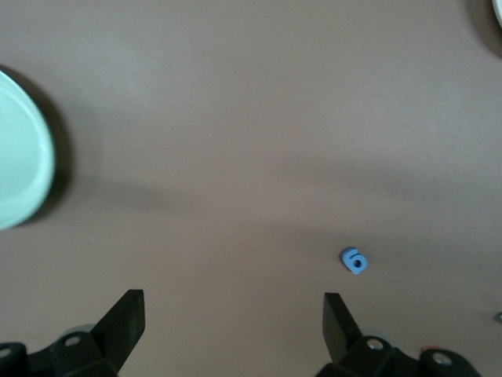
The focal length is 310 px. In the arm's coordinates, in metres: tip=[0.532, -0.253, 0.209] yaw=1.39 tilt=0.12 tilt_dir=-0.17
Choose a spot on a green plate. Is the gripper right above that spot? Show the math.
Green plate: pixel (27, 148)
Spot straight below the gripper: (244, 205)
Error right in the picture ≈ -0.253 m
Error up in the picture ≈ 0.076 m
Picture right, in the arm's axes = (cos(yaw), sin(yaw)) = (cos(1.39), sin(1.39)) = (0.180, 0.984)
Picture up, in the arm's axes = (-sin(yaw), cos(yaw)) = (-0.984, 0.180)
Move = error right · picture right + error up · picture up = -0.253 · (0.180, 0.984) + 0.076 · (-0.984, 0.180) = (-0.120, -0.235) m
Target = tip + move = (0.532, -0.253) + (-0.120, -0.235) = (0.412, -0.488) m
Distance to move = √((-0.120)² + (-0.235)²) = 0.264 m
Lined up (within 0.02 m)? 0.264 ≥ 0.02, so no
